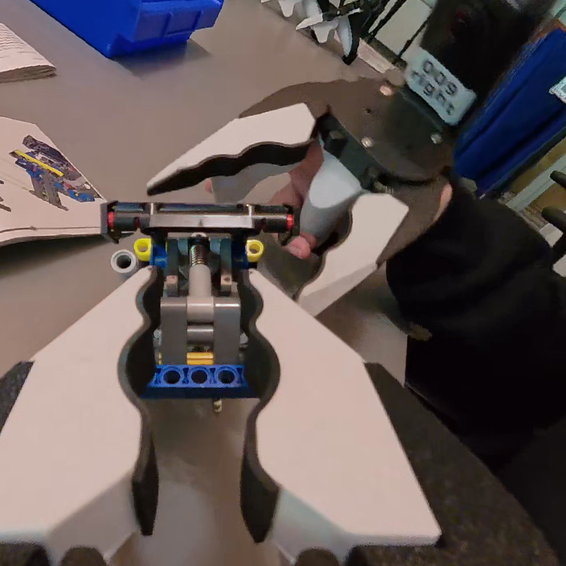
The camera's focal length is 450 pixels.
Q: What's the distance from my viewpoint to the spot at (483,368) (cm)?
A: 39.0 cm
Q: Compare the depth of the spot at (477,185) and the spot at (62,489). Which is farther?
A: the spot at (477,185)
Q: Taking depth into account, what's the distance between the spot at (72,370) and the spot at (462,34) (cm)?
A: 22.9 cm
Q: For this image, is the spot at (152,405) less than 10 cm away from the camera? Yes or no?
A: no
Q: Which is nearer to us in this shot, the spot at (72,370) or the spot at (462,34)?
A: the spot at (72,370)
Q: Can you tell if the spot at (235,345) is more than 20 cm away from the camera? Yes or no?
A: no
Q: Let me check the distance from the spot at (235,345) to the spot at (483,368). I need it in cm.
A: 31.3 cm
